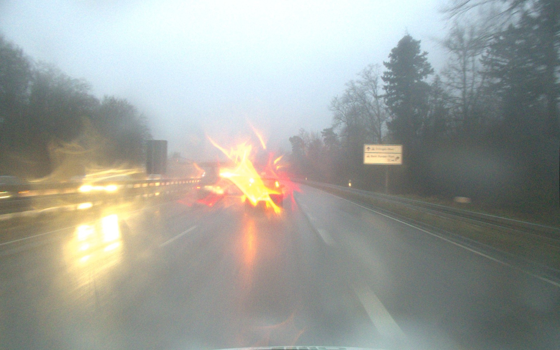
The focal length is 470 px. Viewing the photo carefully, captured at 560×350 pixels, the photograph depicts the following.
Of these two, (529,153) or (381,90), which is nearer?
(529,153)

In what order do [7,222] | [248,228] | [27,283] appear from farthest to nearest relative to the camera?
[248,228] → [7,222] → [27,283]

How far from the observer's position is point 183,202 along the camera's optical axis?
1093 inches

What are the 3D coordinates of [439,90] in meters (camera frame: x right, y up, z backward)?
(13.70, 6.91, -41.68)

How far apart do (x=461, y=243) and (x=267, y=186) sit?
9074 mm

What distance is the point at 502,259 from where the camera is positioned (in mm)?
9552

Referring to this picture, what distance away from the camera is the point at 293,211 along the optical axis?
19099 mm

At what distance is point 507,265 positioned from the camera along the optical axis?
897cm

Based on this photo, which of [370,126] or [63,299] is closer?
[63,299]

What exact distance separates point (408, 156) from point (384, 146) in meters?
2.32

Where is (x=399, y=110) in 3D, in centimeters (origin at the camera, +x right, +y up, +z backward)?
(1040, 529, -4273)

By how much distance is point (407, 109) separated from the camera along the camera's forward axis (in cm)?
4265

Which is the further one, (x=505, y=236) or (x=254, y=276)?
(x=505, y=236)

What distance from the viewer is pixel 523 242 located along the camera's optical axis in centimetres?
1067

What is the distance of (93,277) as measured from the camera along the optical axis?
7072 millimetres

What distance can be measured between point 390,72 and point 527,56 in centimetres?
1834

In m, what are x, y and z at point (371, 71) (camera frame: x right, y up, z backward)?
(7.80, 8.68, -42.49)

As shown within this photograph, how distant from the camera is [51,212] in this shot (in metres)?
16.9

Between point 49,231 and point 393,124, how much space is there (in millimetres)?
34831

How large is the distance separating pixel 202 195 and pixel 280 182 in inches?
387

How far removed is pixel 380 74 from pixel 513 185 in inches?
748

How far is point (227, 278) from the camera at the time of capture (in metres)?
6.79

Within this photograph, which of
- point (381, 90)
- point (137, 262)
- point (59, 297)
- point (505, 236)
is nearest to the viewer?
point (59, 297)
